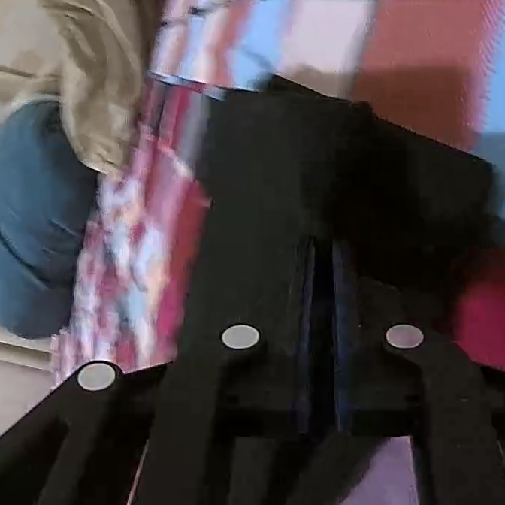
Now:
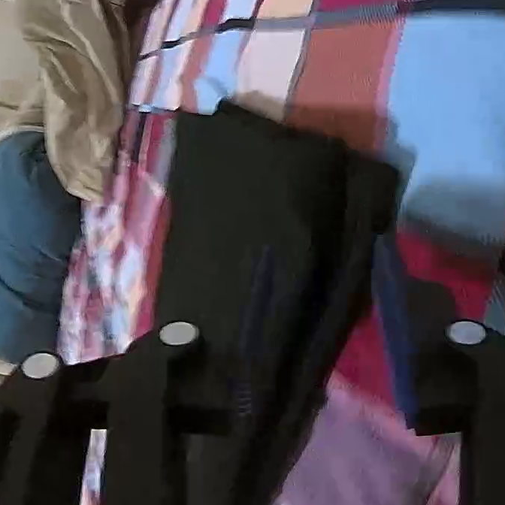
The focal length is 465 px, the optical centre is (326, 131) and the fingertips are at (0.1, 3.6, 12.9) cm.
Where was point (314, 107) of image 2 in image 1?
[384, 88]
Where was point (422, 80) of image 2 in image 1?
out of view
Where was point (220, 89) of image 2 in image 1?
[260, 60]
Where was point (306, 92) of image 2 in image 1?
[372, 70]
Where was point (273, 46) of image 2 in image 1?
[327, 15]
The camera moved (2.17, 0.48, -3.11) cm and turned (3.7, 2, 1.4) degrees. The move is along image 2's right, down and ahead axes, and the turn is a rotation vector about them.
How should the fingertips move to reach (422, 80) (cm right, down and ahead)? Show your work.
In image 1: out of view, so can't triangulate
Depth by eye ~ 15.7 cm
Right of the camera = (x - centre x) * depth / focal length = (422 - 326) * 15.7 / 465 = 3.2 cm
Down from the camera = (y - centre y) * depth / focal length = (80 - 131) * 15.7 / 465 = -1.7 cm
From the fingertips = (right, down, depth) - fingertips = (3.2, -1.7, 15.7) - (0.1, 3.6, 12.9) = (3.1, -5.3, 2.8) cm
Between the fingers? no
